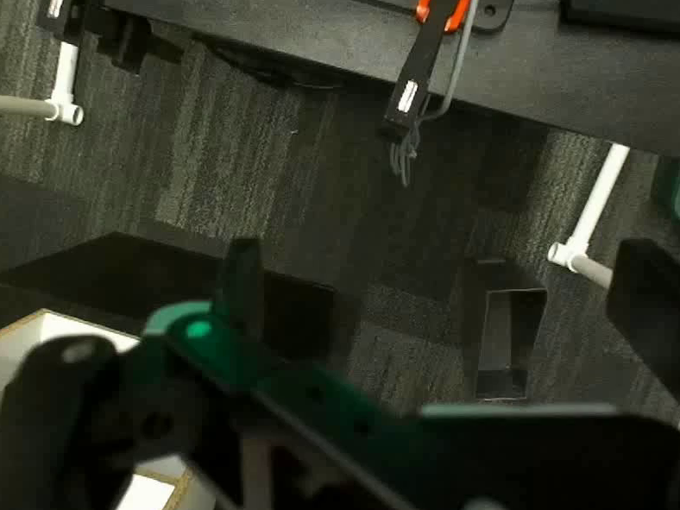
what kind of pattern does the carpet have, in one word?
streaky
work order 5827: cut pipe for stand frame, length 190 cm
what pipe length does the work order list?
the work order lists a pipe length of 190 cm.
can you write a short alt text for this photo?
a blurry robot gripper hangs over a dark carpeted floor beside a black table and some white pipes.
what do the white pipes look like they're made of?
white plastic, probably pvc
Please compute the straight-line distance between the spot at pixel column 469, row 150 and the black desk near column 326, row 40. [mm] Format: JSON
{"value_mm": 625}
